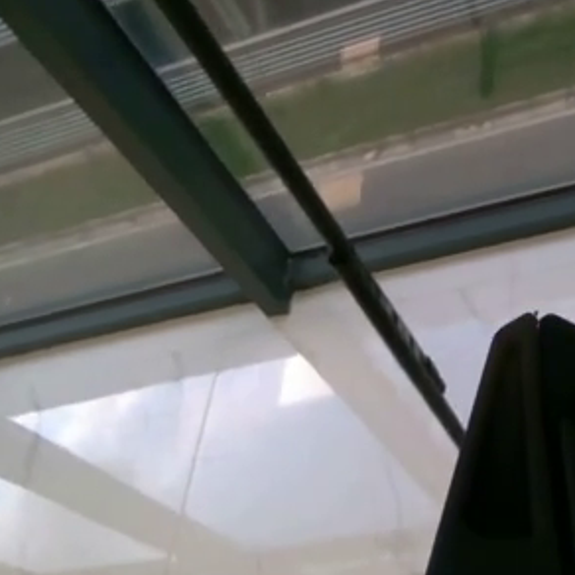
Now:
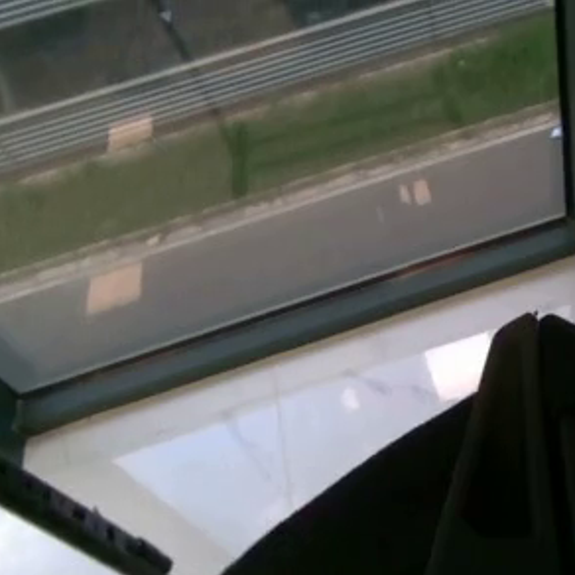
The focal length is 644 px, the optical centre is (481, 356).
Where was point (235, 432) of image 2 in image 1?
[470, 308]
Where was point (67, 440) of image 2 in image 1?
[326, 297]
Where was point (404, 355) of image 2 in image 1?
out of view
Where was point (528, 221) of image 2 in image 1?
out of view
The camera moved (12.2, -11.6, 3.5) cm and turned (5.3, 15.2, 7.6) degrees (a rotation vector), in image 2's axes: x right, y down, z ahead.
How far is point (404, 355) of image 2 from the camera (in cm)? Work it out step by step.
Same point in image 1: out of view, so can't triangulate
Depth by eye ≈ 150.0 cm
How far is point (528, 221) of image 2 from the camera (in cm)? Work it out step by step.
Same point in image 1: out of view, so can't triangulate
Depth by eye ≈ 157.4 cm
